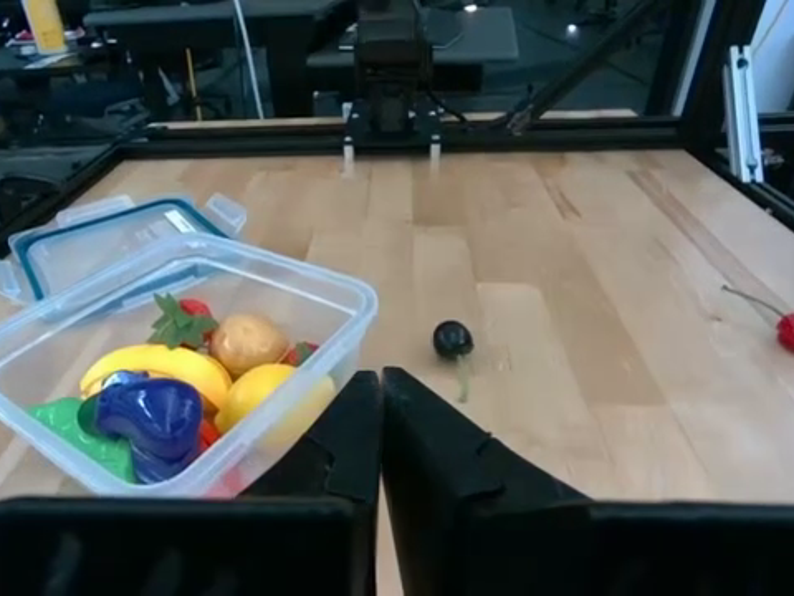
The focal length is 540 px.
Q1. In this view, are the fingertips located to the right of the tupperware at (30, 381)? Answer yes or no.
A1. yes

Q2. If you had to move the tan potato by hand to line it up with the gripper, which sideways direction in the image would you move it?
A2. right

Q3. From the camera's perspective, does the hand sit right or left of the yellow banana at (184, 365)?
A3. right

